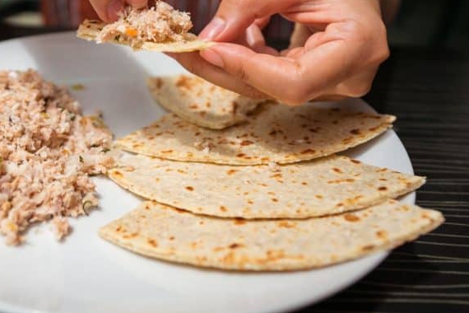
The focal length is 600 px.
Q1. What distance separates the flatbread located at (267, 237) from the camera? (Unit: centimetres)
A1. 27.4 centimetres

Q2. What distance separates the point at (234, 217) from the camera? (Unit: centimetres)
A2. 28.8 centimetres

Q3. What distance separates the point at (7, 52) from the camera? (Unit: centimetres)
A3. 41.8 centimetres

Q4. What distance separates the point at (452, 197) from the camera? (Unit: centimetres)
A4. 33.1 centimetres

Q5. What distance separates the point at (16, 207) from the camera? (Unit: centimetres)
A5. 28.5 centimetres

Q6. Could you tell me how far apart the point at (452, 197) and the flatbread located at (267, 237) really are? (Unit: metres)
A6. 0.126 metres

